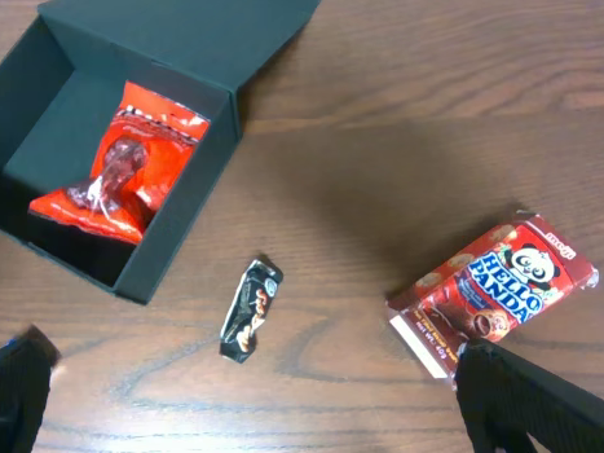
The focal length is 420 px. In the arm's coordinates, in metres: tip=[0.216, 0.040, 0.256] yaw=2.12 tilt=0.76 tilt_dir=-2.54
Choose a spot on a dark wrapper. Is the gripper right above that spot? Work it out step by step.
Dark wrapper: pixel (261, 278)
Spot straight below the gripper: (267, 366)
Gap right in the image ≈ -0.004 m
Gap up in the image ≈ 0.068 m
Image right, in the arm's axes = (cos(yaw), sin(yaw)) = (cos(2.12), sin(2.12)) = (-0.522, 0.853)
Image up, in the arm's axes = (-sin(yaw), cos(yaw)) = (-0.853, -0.522)
Move = gap right × image right + gap up × image up = -0.004 × (-0.522, 0.853) + 0.068 × (-0.853, -0.522) = (-0.056, -0.039) m
Target = tip + move = (0.216, 0.040) + (-0.056, -0.039) = (0.160, 0.001) m
Distance to move = √((-0.056)² + (-0.039)²) = 0.068 m
Lined up (within 0.02 m)? 0.068 ≥ 0.02, so no
